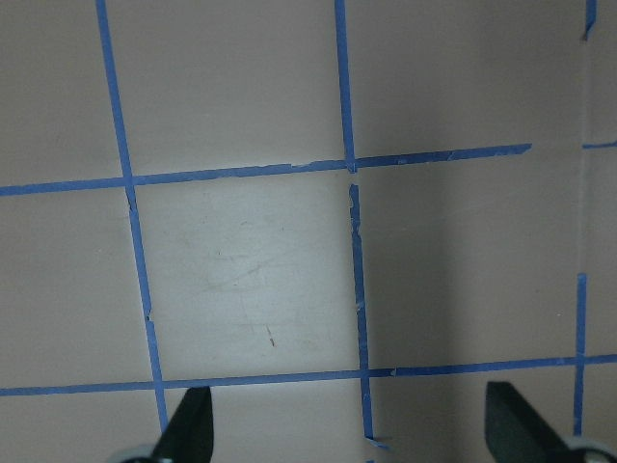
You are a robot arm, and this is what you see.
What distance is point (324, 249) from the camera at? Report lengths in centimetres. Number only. 48.8
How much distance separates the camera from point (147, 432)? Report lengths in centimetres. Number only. 53.6
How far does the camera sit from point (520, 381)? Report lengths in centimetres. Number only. 50.7
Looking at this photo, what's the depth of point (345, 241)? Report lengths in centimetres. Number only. 48.5
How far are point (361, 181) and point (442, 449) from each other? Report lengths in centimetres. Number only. 32.9
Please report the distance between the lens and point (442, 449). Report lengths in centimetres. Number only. 52.6
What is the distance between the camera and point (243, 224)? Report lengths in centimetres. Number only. 48.6
